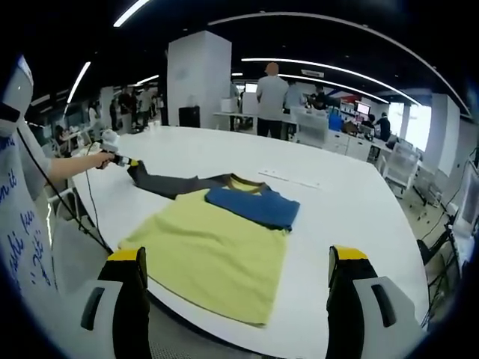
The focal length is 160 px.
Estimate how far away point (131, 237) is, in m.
0.319
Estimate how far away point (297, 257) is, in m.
0.307
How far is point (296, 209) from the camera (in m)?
0.441
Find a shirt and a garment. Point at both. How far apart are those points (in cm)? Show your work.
Shirt: pixel (272, 89), depth ≈ 180.1 cm
Garment: pixel (265, 125), depth ≈ 207.6 cm
Gap across the image ≈ 43.9 cm
Depth gap = 207.6 - 180.1 = 27.5 cm
Straight-line distance = √(gap across the image² + depth gap²) = √(43.9² + 27.5²) = 51.8 cm
